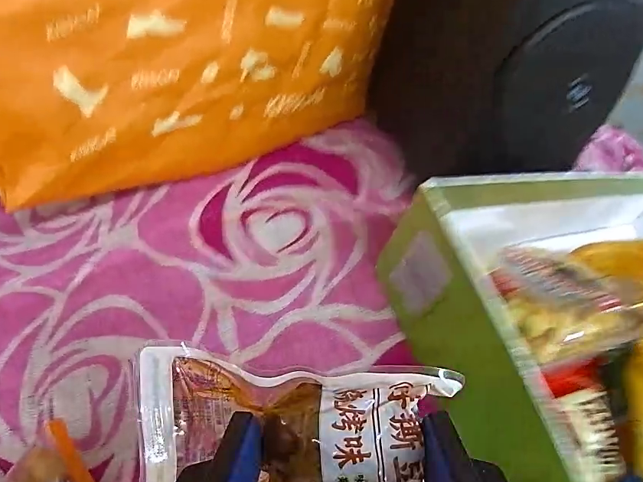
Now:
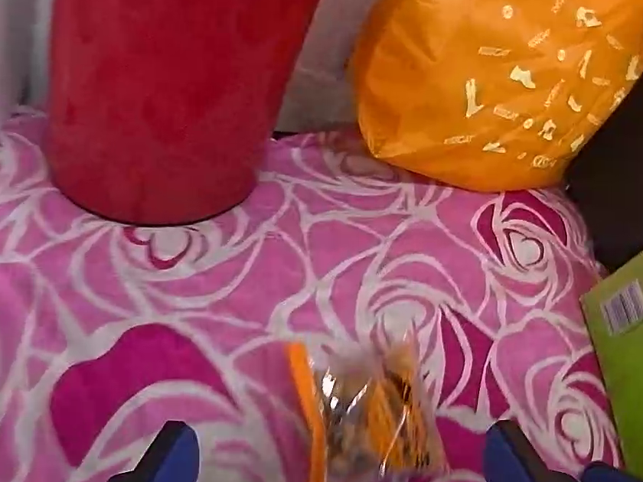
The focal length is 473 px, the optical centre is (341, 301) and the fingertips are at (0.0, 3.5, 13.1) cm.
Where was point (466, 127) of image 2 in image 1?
[96, 126]
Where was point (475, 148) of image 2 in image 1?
[135, 141]
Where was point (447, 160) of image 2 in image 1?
[107, 169]
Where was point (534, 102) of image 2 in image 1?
[200, 45]
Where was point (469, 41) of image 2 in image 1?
[24, 35]
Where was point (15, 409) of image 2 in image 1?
out of view
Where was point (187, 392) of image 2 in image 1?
out of view
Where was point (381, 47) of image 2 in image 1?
out of view
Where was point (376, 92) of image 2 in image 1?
out of view
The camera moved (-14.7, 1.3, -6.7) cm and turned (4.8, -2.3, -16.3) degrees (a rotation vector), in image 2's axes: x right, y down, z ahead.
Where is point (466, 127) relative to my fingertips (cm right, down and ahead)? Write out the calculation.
Match in image 1: (96, 126)
Lens distortion: too large to triangulate
Depth by eye ~ 25.3 cm
Right of the camera ~ 7.2 cm
Down from the camera ~ -10.0 cm
From the fingertips = (right, down, depth) - fingertips = (7.2, -10.0, 25.3) - (0.0, 3.5, 13.1) = (7.2, -13.5, 12.2) cm
Between the fingers? no
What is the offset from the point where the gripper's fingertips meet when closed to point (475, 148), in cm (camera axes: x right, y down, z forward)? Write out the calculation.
Match in image 1: (135, 141)
Lens distortion: too large to triangulate
Depth by eye ~ 27.5 cm
Right of the camera ~ 8.4 cm
Down from the camera ~ -9.5 cm
From the fingertips = (right, down, depth) - fingertips = (8.4, -9.5, 27.5) - (0.0, 3.5, 13.1) = (8.4, -13.0, 14.4) cm
Between the fingers? no
